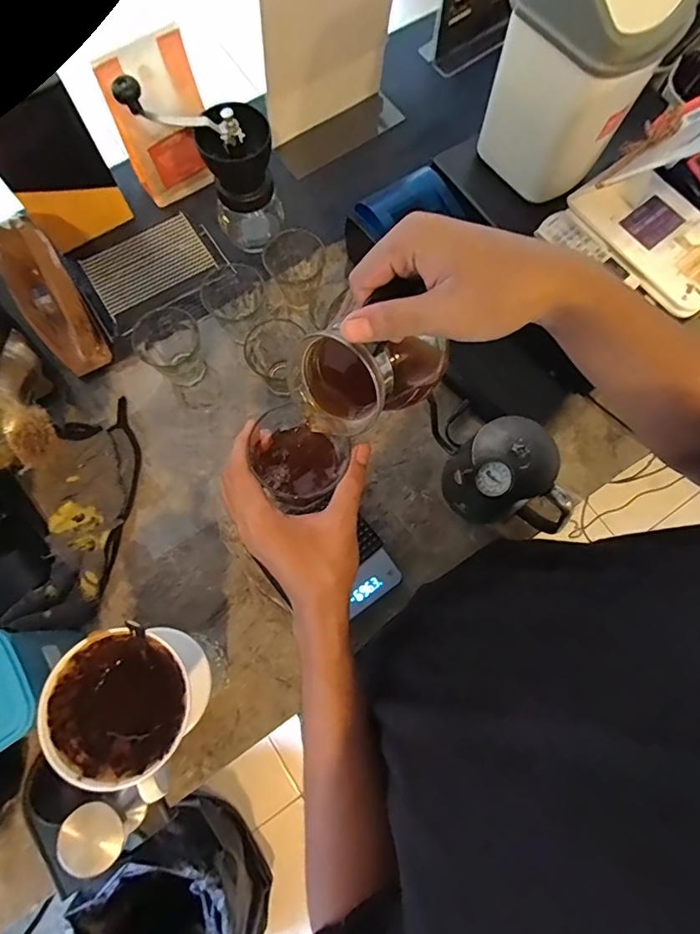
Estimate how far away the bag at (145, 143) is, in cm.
63.6
